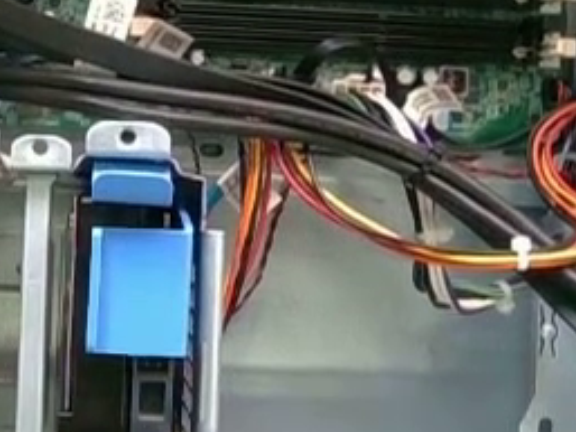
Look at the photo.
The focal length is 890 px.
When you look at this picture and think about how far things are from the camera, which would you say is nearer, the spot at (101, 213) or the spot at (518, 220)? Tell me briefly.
It looks like the spot at (101, 213) is nearer.
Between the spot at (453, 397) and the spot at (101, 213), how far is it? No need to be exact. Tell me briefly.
Approximately 22 cm.
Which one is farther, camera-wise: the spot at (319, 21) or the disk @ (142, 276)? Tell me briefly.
The spot at (319, 21) sits farther back.
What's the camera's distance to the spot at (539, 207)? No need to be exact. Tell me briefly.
35 cm or so.
